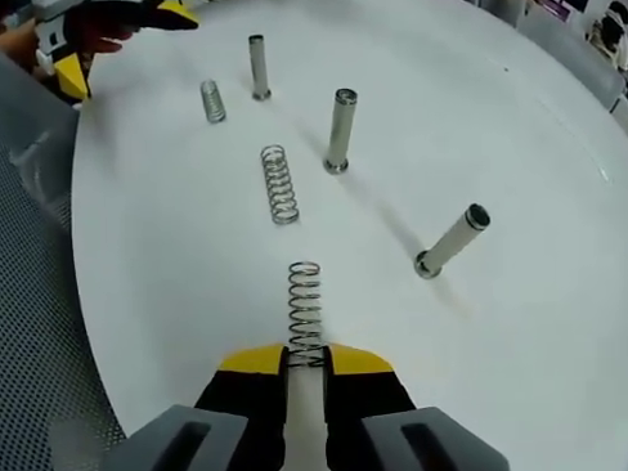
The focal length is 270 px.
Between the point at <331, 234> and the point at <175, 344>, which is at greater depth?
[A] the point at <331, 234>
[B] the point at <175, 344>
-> [A]
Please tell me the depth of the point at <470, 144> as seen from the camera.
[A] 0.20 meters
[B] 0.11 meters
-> [A]
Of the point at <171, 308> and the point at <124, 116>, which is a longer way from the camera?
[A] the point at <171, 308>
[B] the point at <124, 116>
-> [B]
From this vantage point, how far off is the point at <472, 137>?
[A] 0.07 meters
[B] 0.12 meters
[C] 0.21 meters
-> [C]
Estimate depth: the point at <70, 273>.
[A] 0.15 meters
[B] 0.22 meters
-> [A]
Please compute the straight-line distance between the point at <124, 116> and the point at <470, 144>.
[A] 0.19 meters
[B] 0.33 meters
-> [B]
